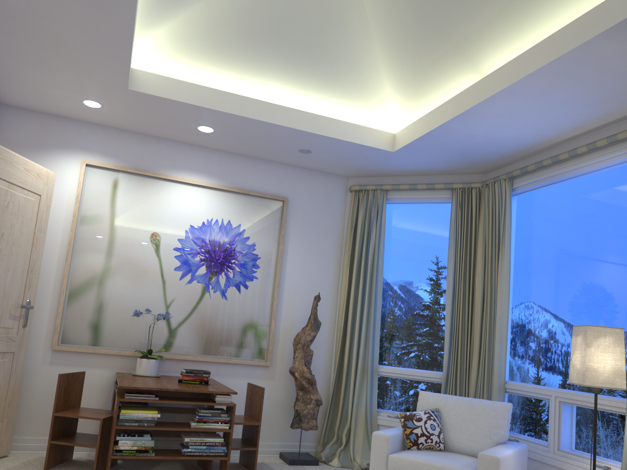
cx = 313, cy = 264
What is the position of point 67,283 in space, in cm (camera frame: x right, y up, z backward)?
(-185, -15, -408)

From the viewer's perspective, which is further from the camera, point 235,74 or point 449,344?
point 449,344

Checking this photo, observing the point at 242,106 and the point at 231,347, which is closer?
the point at 242,106

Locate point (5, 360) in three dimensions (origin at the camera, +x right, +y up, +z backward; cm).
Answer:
(-206, -64, -362)

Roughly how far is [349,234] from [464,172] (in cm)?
111

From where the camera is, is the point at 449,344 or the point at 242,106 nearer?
the point at 242,106

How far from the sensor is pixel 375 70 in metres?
3.93

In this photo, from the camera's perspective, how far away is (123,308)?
13.8 ft

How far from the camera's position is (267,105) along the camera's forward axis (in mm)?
3909

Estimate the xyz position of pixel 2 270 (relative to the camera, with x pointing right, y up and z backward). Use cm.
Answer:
(-203, -4, -353)

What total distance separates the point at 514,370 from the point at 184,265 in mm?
2683

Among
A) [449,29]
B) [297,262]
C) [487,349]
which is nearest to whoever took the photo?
[449,29]

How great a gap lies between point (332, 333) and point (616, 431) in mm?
2345

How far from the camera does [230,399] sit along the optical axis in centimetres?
356

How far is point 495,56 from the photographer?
10.7ft

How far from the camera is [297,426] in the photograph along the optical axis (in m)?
4.36

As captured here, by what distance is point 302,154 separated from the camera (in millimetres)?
4513

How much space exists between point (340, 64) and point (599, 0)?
5.68 ft

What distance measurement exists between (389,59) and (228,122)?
124 centimetres

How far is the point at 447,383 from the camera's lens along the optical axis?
4384 millimetres

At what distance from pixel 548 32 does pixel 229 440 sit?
3.06 meters

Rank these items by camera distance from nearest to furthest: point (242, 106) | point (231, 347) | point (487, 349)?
1. point (242, 106)
2. point (487, 349)
3. point (231, 347)

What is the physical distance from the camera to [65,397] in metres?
3.63
